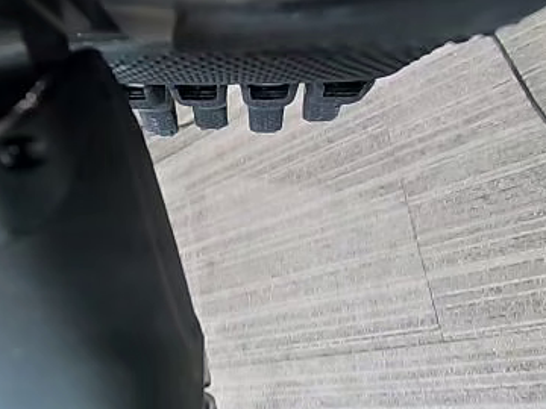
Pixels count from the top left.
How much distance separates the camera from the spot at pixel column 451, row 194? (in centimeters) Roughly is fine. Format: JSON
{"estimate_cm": 66}

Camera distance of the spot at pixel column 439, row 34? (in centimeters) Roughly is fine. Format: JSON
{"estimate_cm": 7}

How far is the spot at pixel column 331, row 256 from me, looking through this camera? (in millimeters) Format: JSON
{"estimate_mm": 754}

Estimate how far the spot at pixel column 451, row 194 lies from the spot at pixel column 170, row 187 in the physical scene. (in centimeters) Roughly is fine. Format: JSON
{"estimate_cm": 61}

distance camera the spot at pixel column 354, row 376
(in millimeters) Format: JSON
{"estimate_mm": 702}

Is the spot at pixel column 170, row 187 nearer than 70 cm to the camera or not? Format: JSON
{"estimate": false}

